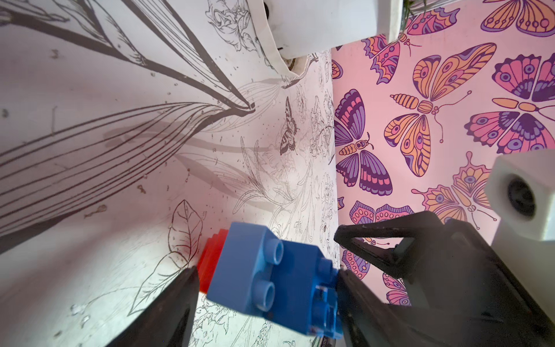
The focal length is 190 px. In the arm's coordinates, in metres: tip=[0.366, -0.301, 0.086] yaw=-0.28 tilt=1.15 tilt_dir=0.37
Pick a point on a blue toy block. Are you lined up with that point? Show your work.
Blue toy block: pixel (249, 270)
Spot straight below the gripper: (268, 280)
Offset right in the image ≈ -0.021 m
Offset up in the image ≈ 0.012 m
Image right, in the arm's axes = (cos(yaw), sin(yaw)) = (cos(-0.28), sin(-0.28)) = (0.961, -0.276)
Image up, in the arm's axes = (-sin(yaw), cos(yaw)) = (0.276, 0.961)
Move = offset right * image right + offset up * image up = -0.021 * (0.961, -0.276) + 0.012 * (0.276, 0.961) = (-0.017, 0.017) m
New position = tip + move = (0.366, -0.301) + (-0.017, 0.017) = (0.349, -0.284) m
Distance to move = sqrt((-0.017)^2 + 0.017^2) = 0.024 m
Lined up (within 0.02 m)? 0.024 >= 0.02, so no
